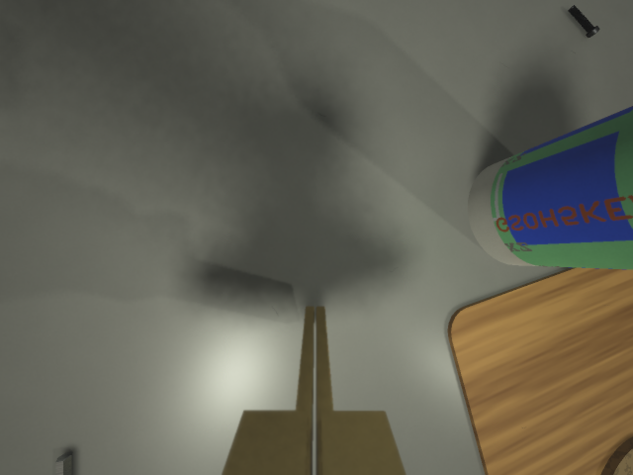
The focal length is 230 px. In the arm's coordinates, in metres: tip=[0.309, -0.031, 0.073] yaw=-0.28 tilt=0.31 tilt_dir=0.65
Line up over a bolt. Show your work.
Bolt: pixel (584, 21)
Spot straight below the gripper: (311, 316)
Gap right in the image ≈ 0.198 m
Gap up in the image ≈ 0.202 m
Image right, in the arm's axes = (cos(yaw), sin(yaw)) = (cos(-0.28), sin(-0.28)) = (0.961, -0.276)
Image up, in the arm's axes = (-sin(yaw), cos(yaw)) = (0.276, 0.961)
Move = gap right · image right + gap up · image up = 0.198 · (0.961, -0.276) + 0.202 · (0.276, 0.961) = (0.246, 0.139) m
New position = tip + move = (0.309, -0.031) + (0.246, 0.139) = (0.555, 0.108) m
Length of the move = √(0.246² + 0.139²) = 0.283 m
Lined up before the move (within 0.02 m)? 0.283 ≥ 0.02, so no
